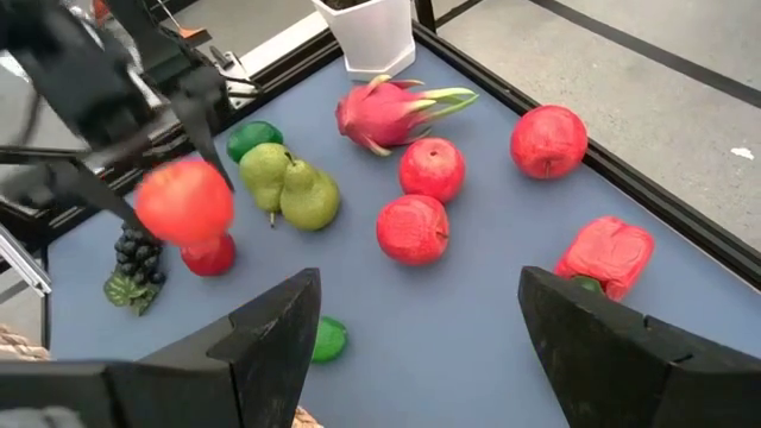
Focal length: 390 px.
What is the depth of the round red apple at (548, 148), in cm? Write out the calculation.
True size ≈ 8.1 cm
Edge pixels: (548, 105), (548, 177)
Size in the image = 177 − 105 = 72 px
Distance from the camera = focal length × true size / size in the image = 390 × 8.1 / 72 = 43.9 cm
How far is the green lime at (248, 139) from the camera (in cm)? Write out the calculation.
True size ≈ 7.8 cm
Edge pixels: (227, 149), (275, 128)
Size in the image = √((275 − 227)² + (149 − 128)²) = 52 px
Distance from the camera = focal length × true size / size in the image = 390 × 7.8 / 52 = 58.5 cm
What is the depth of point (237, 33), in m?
2.581
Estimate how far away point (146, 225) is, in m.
0.305
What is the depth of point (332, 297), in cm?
46.0
